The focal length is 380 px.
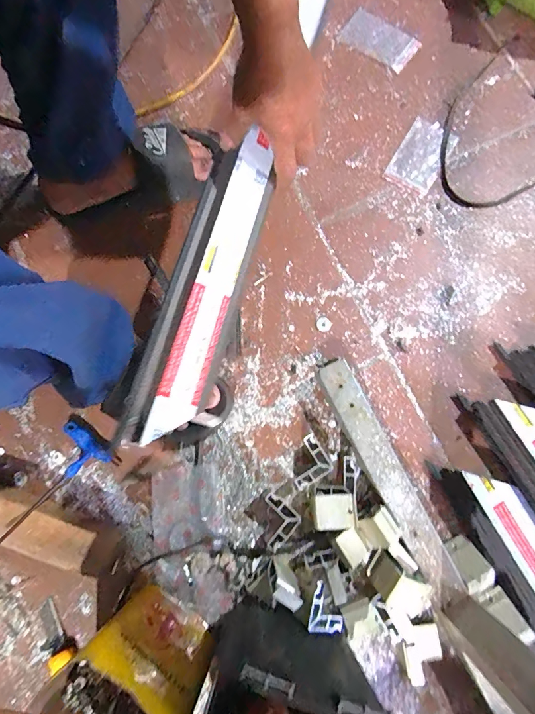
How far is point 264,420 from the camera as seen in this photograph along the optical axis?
0.511 meters

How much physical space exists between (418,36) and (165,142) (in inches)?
17.54

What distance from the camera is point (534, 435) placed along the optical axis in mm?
463

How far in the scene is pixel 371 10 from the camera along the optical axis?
2.029ft

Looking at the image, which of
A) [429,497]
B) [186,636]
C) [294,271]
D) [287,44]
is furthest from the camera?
[294,271]

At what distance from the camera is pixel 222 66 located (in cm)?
59.4

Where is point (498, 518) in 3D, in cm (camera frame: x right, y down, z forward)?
(27.1, 19.0, 45.0)

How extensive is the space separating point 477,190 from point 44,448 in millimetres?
711

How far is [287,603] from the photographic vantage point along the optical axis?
0.420m

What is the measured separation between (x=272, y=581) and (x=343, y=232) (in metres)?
0.464

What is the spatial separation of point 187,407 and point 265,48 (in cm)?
34.0

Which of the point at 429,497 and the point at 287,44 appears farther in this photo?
the point at 429,497

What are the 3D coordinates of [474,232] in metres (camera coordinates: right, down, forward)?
(0.302, -0.182, 0.559)

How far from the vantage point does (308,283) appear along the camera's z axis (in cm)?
54.4

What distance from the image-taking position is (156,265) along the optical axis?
0.545 m

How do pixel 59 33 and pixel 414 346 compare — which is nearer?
pixel 59 33

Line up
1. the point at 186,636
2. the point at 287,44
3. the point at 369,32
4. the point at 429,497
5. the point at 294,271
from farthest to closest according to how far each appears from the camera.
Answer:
the point at 369,32
the point at 294,271
the point at 429,497
the point at 186,636
the point at 287,44

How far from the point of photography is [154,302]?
53.7 centimetres

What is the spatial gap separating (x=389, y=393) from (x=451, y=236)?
0.248 meters

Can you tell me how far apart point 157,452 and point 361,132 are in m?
0.555

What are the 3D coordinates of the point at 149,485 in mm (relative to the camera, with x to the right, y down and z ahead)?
(-153, 166, 496)

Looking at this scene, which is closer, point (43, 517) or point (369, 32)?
point (43, 517)

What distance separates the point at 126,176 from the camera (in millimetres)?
507
